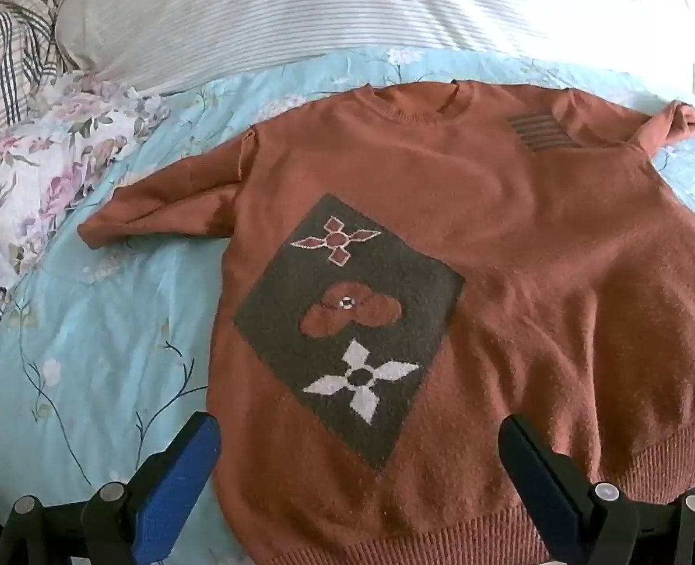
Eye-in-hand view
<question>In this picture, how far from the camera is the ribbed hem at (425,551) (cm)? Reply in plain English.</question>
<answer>The depth of the ribbed hem at (425,551) is 15.6cm.</answer>
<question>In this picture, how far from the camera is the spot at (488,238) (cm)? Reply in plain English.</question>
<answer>The depth of the spot at (488,238) is 28.5cm.</answer>
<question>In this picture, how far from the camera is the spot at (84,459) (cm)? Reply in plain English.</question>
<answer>The depth of the spot at (84,459) is 19.7cm.</answer>
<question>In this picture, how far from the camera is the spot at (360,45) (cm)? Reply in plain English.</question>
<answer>The depth of the spot at (360,45) is 54.5cm.</answer>
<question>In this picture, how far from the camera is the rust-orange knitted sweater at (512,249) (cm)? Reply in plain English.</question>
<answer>The depth of the rust-orange knitted sweater at (512,249) is 27.2cm.</answer>
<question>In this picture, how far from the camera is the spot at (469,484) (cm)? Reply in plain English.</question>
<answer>The depth of the spot at (469,484) is 16.7cm.</answer>
